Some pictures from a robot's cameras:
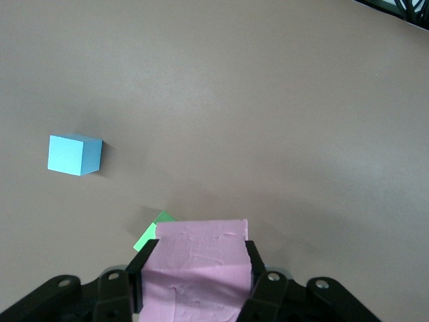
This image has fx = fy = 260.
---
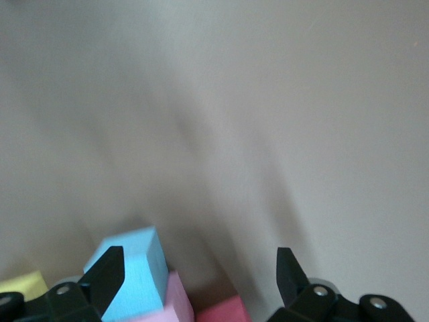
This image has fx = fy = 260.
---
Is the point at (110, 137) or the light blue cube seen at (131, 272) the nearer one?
the light blue cube seen at (131, 272)
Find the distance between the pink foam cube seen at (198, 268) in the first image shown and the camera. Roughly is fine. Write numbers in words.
one hundred twenty-seven millimetres
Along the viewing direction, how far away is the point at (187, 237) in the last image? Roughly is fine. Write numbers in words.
three hundred millimetres
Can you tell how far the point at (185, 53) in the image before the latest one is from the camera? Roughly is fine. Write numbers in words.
four hundred forty-seven millimetres
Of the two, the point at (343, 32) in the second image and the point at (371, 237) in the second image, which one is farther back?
the point at (371, 237) in the second image
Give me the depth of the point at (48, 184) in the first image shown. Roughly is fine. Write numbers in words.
five hundred six millimetres
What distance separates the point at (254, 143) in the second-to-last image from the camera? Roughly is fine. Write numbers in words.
four hundred fifty-nine millimetres
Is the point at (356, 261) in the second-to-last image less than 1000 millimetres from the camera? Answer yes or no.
yes
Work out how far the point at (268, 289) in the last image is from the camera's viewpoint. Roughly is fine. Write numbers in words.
three hundred twenty-one millimetres
